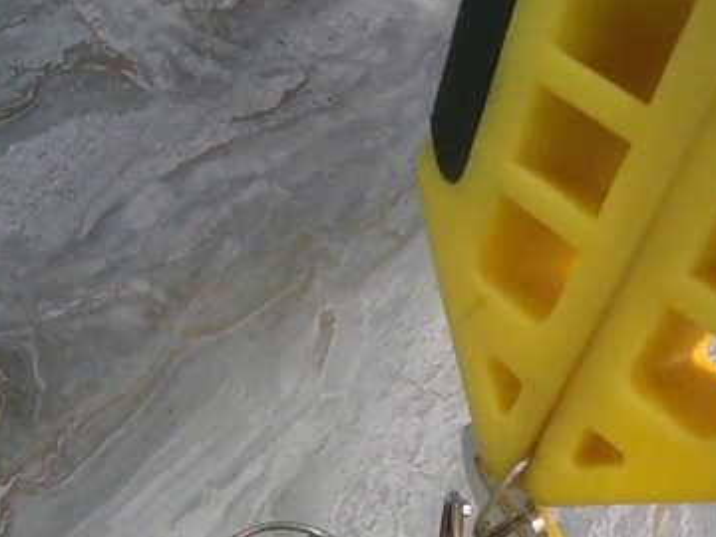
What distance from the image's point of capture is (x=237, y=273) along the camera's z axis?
0.981 ft

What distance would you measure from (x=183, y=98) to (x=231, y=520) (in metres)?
0.188

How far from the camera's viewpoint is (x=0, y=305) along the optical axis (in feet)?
0.960

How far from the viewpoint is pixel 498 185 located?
75 millimetres

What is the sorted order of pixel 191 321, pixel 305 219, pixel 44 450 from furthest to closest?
1. pixel 305 219
2. pixel 191 321
3. pixel 44 450

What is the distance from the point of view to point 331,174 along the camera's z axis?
0.326 metres

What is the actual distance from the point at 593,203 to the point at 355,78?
0.298m

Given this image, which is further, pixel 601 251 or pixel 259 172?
pixel 259 172

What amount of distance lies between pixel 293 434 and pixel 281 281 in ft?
0.203

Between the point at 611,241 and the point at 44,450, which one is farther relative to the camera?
the point at 44,450

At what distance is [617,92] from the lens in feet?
0.207

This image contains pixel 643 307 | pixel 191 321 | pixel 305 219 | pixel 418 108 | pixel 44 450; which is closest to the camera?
pixel 643 307

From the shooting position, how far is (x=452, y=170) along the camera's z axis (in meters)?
0.079

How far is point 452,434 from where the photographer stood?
0.854ft

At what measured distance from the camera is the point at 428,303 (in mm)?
290

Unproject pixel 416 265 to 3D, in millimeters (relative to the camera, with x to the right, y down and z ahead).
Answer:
(23, -1, 300)

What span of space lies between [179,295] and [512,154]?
0.236 meters

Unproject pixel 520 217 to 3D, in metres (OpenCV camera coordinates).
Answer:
(0.016, -0.005, 0.077)

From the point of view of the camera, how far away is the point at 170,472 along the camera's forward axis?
0.837 feet

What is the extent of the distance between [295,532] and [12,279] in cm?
14.3

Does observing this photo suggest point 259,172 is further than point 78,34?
No

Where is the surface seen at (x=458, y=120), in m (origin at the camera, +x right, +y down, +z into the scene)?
(0.010, -0.014, 0.076)

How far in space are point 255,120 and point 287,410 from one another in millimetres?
136
